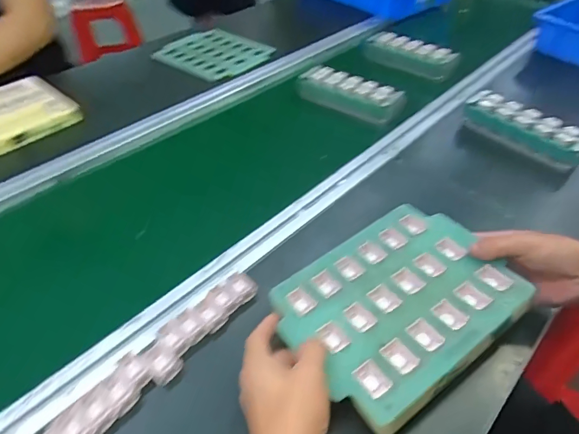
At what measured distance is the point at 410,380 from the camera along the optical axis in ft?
1.118

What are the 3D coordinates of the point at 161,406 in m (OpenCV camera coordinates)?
(-0.118, 0.176, 0.402)

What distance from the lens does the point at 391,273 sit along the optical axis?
0.431m

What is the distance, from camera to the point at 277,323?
0.422 meters

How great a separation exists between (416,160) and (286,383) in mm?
467

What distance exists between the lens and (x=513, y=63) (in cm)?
84.4

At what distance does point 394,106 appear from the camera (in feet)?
2.358

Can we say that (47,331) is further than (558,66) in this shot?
No

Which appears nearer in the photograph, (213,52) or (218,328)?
(218,328)

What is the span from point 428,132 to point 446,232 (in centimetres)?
28.6

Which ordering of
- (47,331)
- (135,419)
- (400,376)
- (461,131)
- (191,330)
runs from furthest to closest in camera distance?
1. (461,131)
2. (47,331)
3. (191,330)
4. (135,419)
5. (400,376)

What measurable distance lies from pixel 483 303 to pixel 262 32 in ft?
4.118

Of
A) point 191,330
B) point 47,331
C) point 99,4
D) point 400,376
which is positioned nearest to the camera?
point 400,376

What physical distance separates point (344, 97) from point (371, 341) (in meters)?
0.504

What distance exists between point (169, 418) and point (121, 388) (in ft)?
0.176

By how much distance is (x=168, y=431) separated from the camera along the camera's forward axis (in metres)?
0.392

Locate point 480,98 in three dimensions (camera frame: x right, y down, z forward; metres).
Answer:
(0.319, -0.199, 0.675)

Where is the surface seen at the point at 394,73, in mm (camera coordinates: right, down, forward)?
(230, -313, 897)

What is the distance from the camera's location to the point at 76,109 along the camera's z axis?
0.771 metres

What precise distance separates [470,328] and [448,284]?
0.049 metres

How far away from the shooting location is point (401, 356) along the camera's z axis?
368 millimetres

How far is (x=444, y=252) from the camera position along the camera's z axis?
44.0 centimetres

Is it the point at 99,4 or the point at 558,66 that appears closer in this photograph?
the point at 558,66
